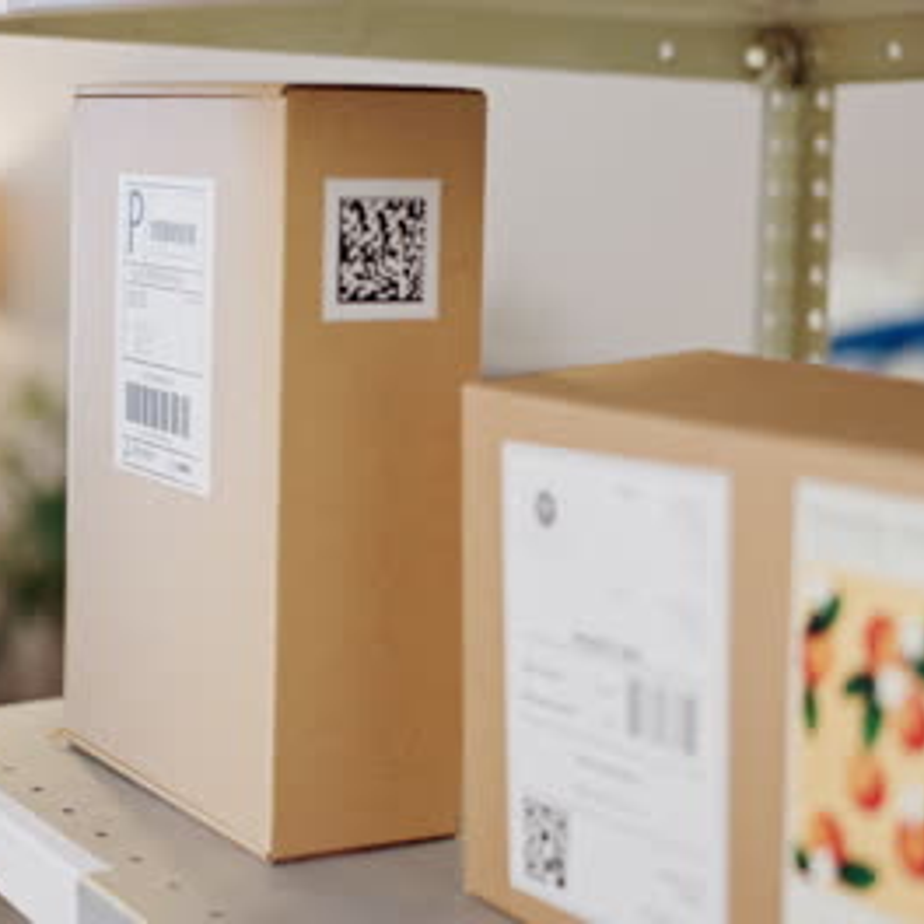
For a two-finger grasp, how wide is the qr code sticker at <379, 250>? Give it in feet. 0.2 ft
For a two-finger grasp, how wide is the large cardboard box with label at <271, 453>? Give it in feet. 0.6 ft
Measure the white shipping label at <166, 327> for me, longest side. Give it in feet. 0.5 ft
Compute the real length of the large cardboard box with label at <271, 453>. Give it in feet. 1.2 ft
